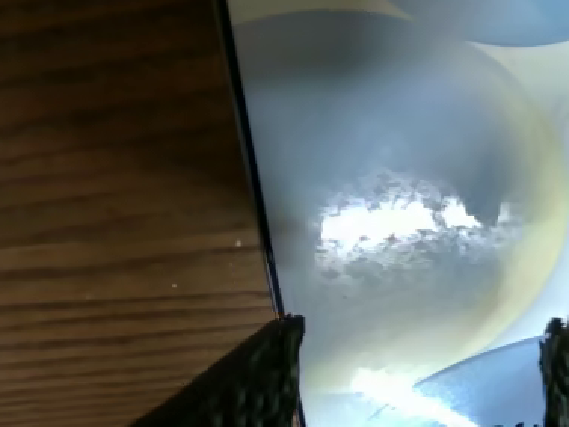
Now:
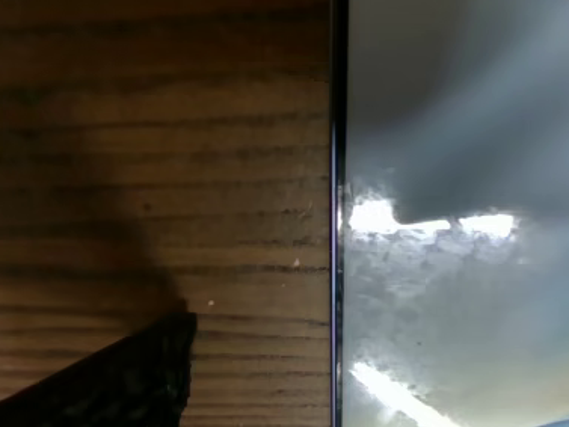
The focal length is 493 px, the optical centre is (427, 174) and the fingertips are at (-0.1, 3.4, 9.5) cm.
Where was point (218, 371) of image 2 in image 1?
[189, 345]
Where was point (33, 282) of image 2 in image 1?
[26, 283]
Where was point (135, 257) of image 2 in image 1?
[105, 253]
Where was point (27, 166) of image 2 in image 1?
[10, 188]
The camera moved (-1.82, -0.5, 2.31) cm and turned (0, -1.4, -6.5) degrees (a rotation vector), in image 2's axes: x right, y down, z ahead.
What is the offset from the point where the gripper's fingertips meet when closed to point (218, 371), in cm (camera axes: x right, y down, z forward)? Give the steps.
Same point in image 1: (189, 345)
Lens distortion: small
With the camera's turn undone = (189, 345) rotated by (0, 1.4, 6.5) degrees = (186, 316)
Parallax in y = 316 - 371 = -55 px
Pixels from centre = 316 - 174 = 142 px
Depth = (focal length × move down - pixels from centre × move ahead) / parallax = (493 × (-0.5) - 142 × 2.31) / (-55) = (-246.5 - 328.02) / (-55) = -574.52 / (-55) = 10.4 cm
Right of the camera = (x - centre x) × depth / focal length = (218 - 427) × 10.4 / 493 = -4.4 cm
Down from the camera = (y - centre y) × depth / focal length = (371 - 174) × 10.4 / 493 = 4.2 cm
From the fingertips = (right, down, depth) - fingertips = (-4.4, 4.2, 10.4) - (-0.1, 3.4, 9.5) = (-4.3, 0.8, 0.9) cm
If I closed now, would that point be between the fingertips? maybe
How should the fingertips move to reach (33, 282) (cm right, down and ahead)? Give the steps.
Same point in image 1: (26, 283)
Lens distortion: small
With the camera's turn undone = (26, 283) rotated by (0, 1.4, 6.5) degrees = (36, 236)
Parallax in y = 236 - 282 = -46 px
Pixels from centre = 236 - 174 = 62 px
Depth = (focal length × move down - pixels from centre × move ahead) / parallax = (493 × (-0.5) - 62 × 2.31) / (-46) = (-246.5 - 143.22) / (-46) = -389.72 / (-46) = 8.5 cm
Right of the camera = (x - centre x) × depth / focal length = (33 - 427) × 8.5 / 493 = -6.8 cm
Down from the camera = (y - centre y) × depth / focal length = (282 - 174) × 8.5 / 493 = 1.9 cm
From the fingertips = (right, down, depth) - fingertips = (-6.8, 1.9, 8.5) - (-0.1, 3.4, 9.5) = (-6.7, -1.5, -1.0) cm
If I closed now, would that point be between the fingertips? no
